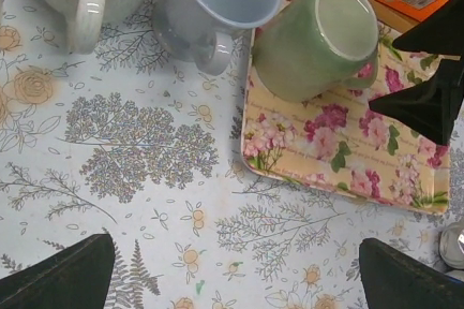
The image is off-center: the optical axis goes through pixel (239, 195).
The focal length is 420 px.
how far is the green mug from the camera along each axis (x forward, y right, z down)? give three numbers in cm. (34.6, 6.5, -12.2)
